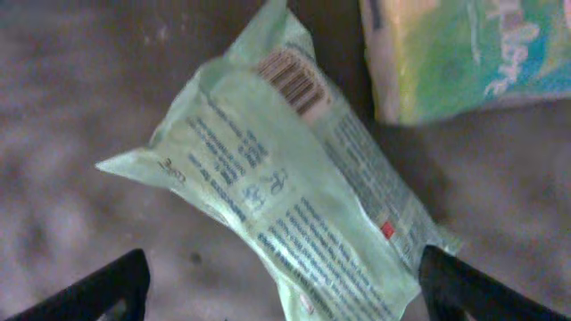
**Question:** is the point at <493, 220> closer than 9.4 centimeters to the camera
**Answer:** No.

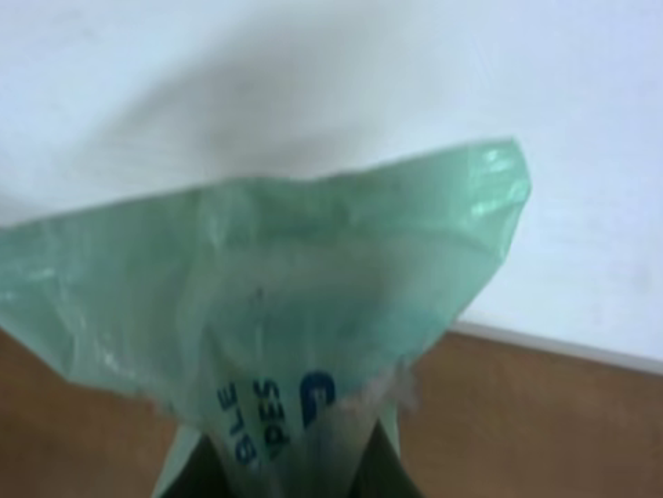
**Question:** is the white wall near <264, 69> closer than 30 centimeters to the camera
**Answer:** Yes.

